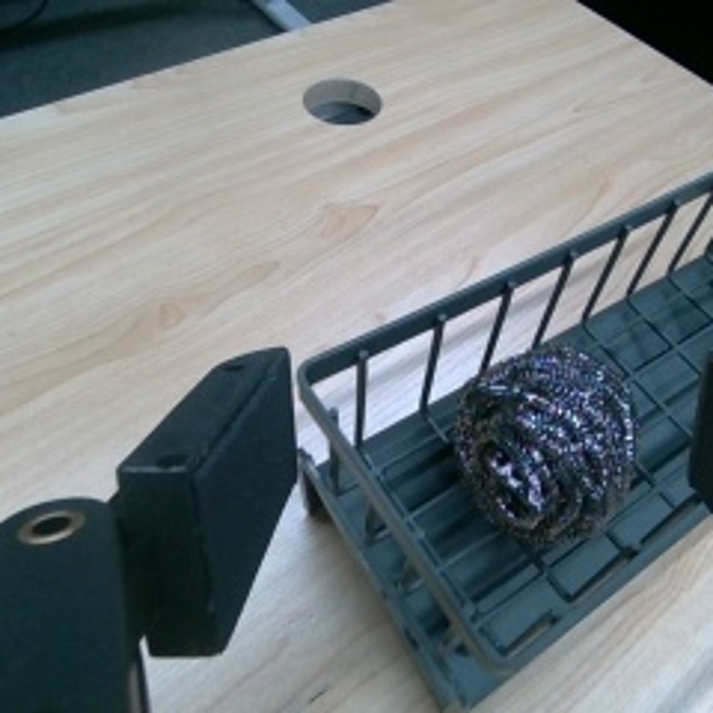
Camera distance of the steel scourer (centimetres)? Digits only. 17.5
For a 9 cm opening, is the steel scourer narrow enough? Yes
